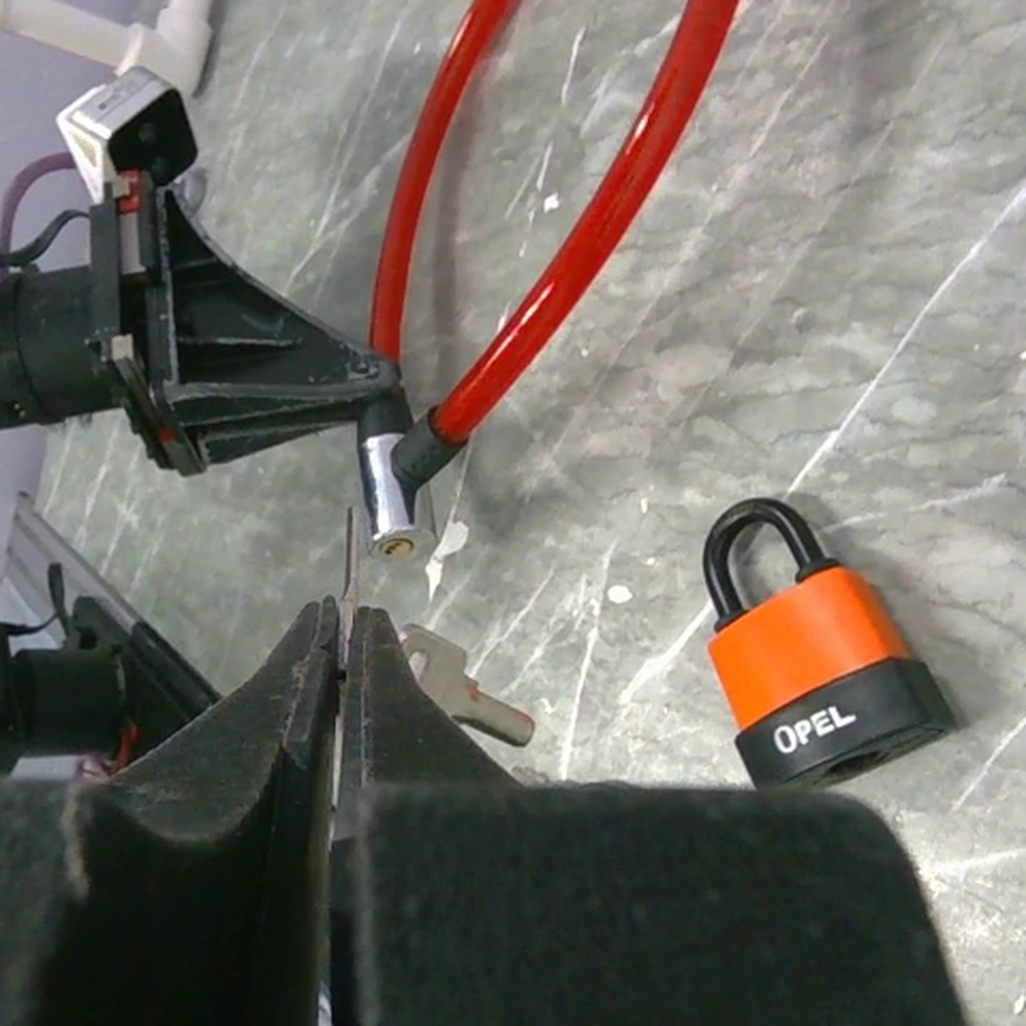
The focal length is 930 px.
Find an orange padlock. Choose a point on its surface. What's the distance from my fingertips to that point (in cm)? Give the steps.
Where the fingertips would meet: pixel (346, 625), depth ≈ 14.9 cm
Orange padlock: pixel (834, 695), depth ≈ 20.9 cm
Forward = object depth − fingertip depth = 20.9 − 14.9 = 6.0 cm
Right of the fingertips ≈ 10.8 cm
Down from the fingertips ≈ 2.4 cm
Distance = √(forward² + right² + down²) = √(6.0² + 10.8² + 2.4²) = 12.6 cm
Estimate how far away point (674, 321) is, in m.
0.284
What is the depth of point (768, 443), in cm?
25.4
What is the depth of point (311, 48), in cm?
48.1
